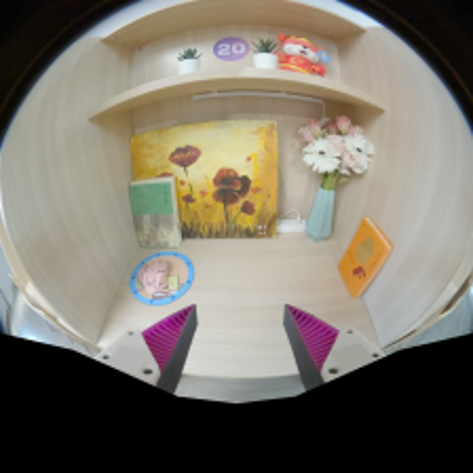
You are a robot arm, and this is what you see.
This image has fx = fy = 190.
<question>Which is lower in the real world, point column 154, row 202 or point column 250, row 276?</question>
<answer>Point column 250, row 276.</answer>
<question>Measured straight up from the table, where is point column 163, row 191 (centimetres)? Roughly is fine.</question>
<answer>20 centimeters.</answer>
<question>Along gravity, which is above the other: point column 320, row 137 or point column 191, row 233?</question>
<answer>Point column 320, row 137.</answer>
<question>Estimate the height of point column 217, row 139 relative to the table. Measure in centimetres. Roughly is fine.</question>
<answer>34 centimeters.</answer>
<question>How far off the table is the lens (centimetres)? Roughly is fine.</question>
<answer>41 centimeters.</answer>
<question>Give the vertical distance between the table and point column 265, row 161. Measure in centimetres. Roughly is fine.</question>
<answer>26 centimeters.</answer>
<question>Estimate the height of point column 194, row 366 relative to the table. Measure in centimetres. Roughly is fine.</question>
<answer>0 centimeters.</answer>
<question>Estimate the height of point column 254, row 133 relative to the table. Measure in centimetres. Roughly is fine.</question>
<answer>35 centimeters.</answer>
